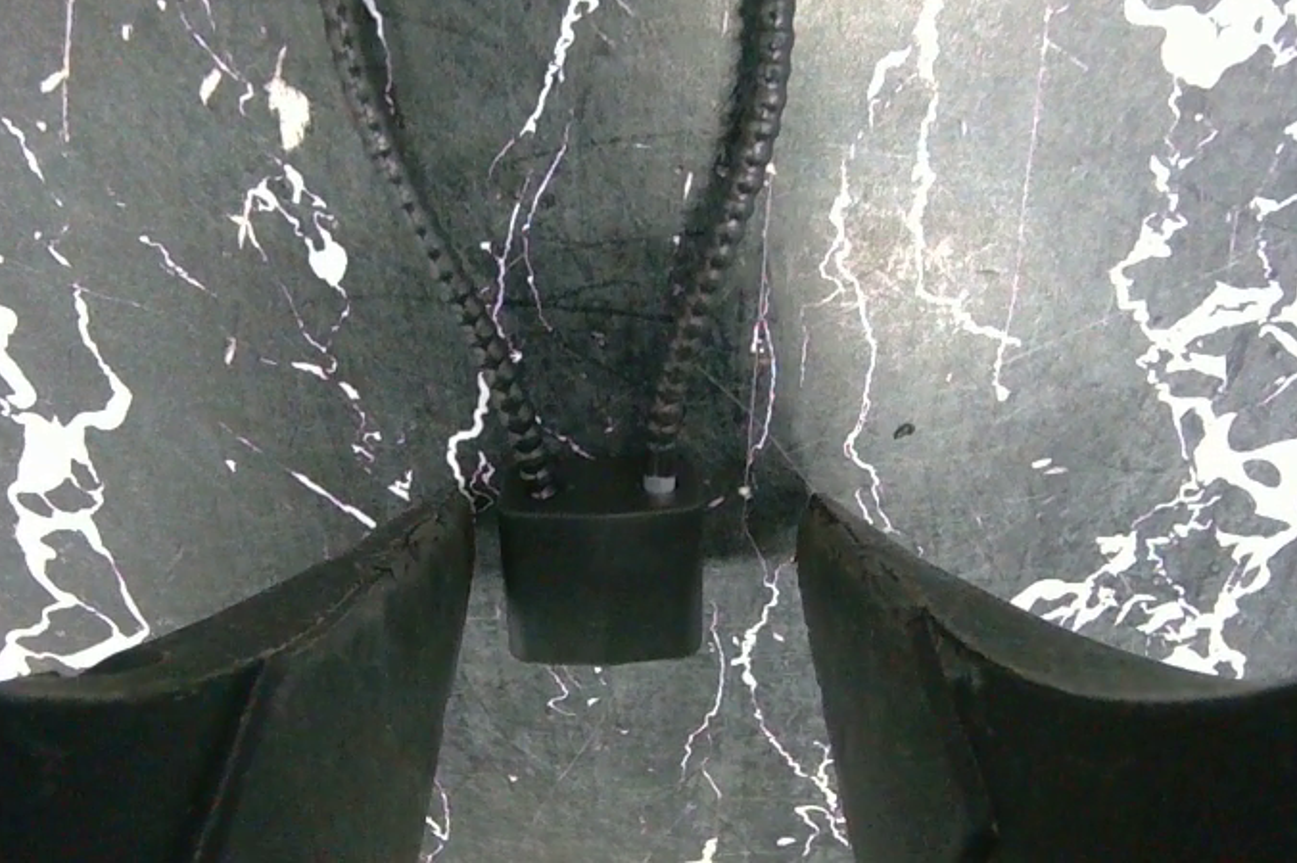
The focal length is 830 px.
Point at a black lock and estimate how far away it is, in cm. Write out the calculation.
Location: (601, 545)
Edge pixels: (602, 461), (602, 664)
Apparent size = 664 − 461 = 203 px
Physical size ≈ 3.4 cm
Depth = focal length × physical size ÷ apparent size = 830 × 3.4 ÷ 203 = 13.9 cm
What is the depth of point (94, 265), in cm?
12.7
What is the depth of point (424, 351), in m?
0.136
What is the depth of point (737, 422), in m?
0.144
